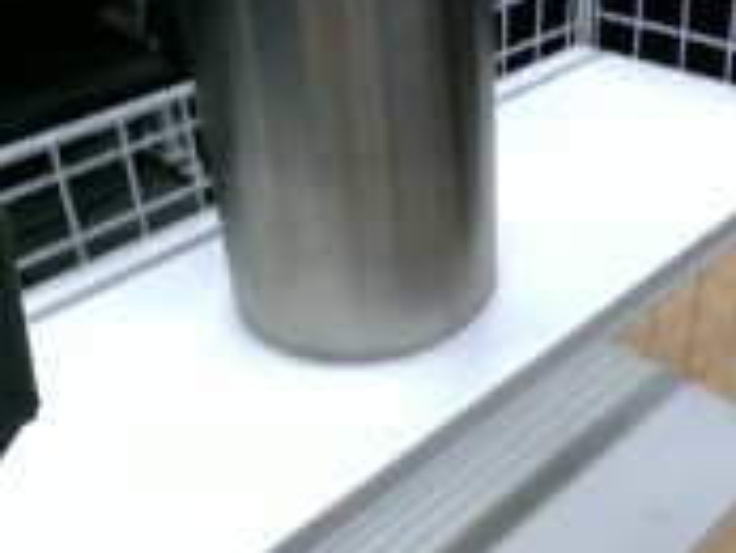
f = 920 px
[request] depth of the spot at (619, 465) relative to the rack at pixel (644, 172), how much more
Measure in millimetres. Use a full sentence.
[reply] Along the optical axis, the spot at (619, 465) is offset behind the rack at pixel (644, 172) by 123 mm.
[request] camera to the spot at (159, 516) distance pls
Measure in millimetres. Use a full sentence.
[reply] As far as I can tell, the spot at (159, 516) is 233 mm from the camera.
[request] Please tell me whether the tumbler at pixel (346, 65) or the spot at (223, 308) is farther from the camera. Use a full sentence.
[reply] For the tumbler at pixel (346, 65) versus the spot at (223, 308), the deeper object is the spot at (223, 308).
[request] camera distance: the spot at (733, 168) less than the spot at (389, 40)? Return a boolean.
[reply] false
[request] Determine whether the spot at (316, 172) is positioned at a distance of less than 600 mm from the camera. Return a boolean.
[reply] true
